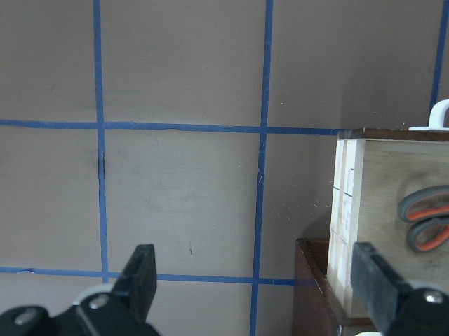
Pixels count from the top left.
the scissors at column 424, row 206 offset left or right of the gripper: right: 8.0 inches
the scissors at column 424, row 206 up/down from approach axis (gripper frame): down: 1.9 inches
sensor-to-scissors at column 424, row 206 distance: 14.5 inches
